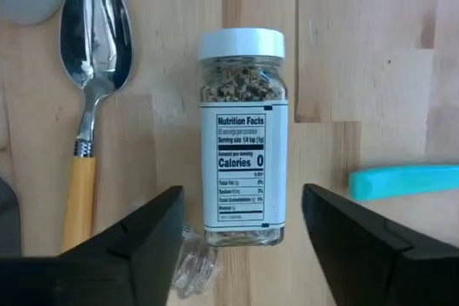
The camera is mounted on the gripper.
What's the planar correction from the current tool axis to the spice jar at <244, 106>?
left by 1 millimetre and up by 30 millimetres
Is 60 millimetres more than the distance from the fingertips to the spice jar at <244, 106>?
yes
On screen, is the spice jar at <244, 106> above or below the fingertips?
above
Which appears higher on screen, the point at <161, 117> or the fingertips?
the point at <161, 117>
